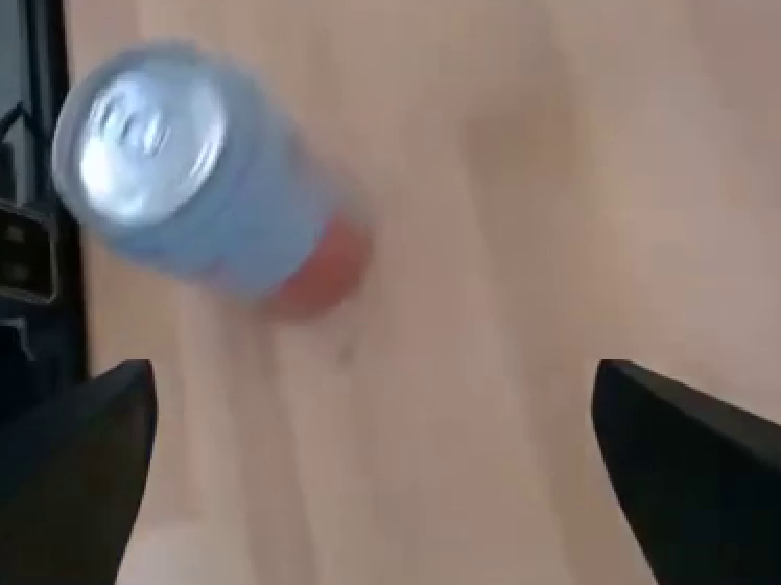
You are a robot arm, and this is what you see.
(1) Would turning the camera right swing it toward or away from the lid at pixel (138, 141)?
Solution: Away from
(2) In a right-to-left scan of the image, is the lid met before or after the midpoint?
Solution: After
